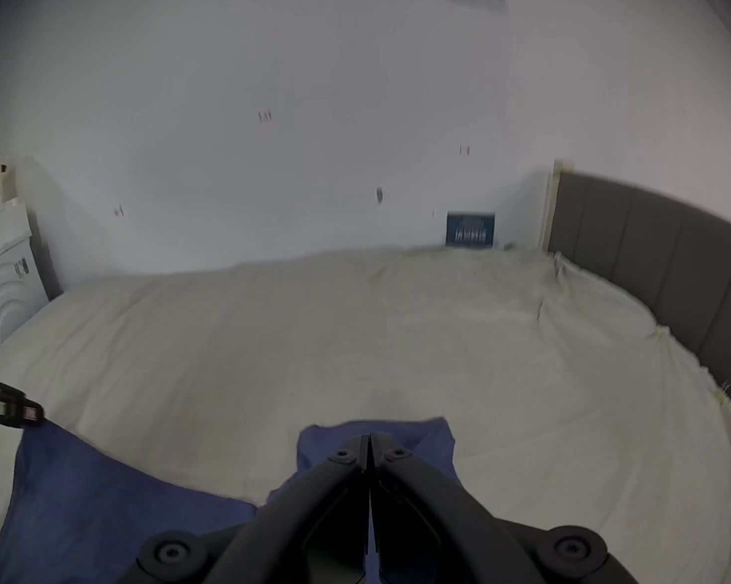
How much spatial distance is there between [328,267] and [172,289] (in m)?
0.470

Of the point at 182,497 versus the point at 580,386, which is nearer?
the point at 182,497

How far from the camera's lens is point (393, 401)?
12.96 inches

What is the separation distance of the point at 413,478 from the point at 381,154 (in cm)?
86.3

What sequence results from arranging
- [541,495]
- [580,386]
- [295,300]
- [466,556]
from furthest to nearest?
[295,300], [580,386], [541,495], [466,556]

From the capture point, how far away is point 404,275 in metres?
0.680

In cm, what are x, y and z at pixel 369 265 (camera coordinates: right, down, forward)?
(1.0, -7.0, 74.3)

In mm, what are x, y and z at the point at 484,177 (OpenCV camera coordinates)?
(385, -384, 829)

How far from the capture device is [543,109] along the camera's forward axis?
2.345ft

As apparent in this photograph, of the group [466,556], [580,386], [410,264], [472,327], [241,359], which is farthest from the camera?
[410,264]

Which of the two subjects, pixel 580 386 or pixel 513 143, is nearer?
pixel 580 386

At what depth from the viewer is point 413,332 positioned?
0.459m

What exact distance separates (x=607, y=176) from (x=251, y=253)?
4.597ft

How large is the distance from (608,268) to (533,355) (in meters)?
0.418

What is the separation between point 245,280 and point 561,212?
966 mm

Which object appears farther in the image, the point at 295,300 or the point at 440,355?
the point at 295,300

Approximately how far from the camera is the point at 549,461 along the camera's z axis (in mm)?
224

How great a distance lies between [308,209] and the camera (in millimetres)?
848

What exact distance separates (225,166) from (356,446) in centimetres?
92.0

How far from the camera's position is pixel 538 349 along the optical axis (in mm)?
387

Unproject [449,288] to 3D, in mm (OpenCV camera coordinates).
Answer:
(183, -10, 601)

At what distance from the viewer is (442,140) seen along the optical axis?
0.777m

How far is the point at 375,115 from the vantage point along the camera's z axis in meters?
0.738
